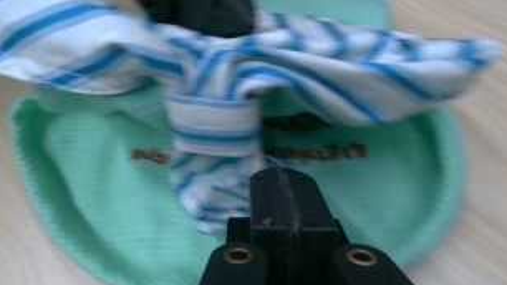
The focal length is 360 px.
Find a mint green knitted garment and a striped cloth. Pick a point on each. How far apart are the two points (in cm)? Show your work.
Mint green knitted garment: at (386, 169), depth ≈ 14.3 cm
Striped cloth: at (366, 75), depth ≈ 8.2 cm
Offset across the image ≈ 3.6 cm
Depth offset = 14.3 - 8.2 = 6.1 cm
Total distance = √(offset across the image² + depth offset²) = √(3.6² + 6.1²) = 7.1 cm
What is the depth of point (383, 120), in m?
0.092
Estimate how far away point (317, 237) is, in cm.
7.0
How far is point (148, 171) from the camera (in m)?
0.149
